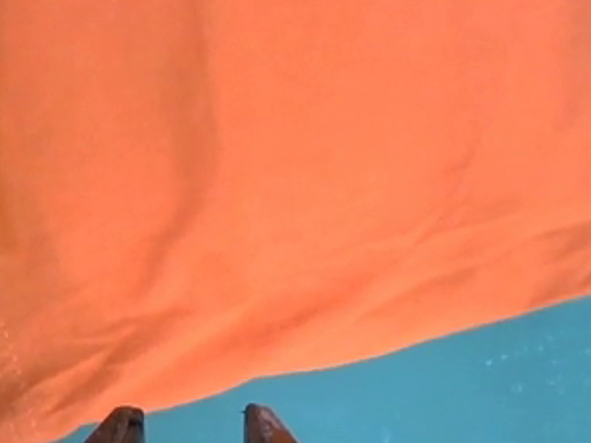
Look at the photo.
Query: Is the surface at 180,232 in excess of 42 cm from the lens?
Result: No.
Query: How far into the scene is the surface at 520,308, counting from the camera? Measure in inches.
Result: 9.5 in.
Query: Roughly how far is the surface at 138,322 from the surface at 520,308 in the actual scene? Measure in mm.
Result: 113 mm.
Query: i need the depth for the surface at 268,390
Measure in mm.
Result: 237 mm.
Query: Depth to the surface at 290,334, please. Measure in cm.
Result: 22.5 cm.
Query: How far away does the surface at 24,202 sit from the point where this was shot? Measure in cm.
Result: 19.1 cm.
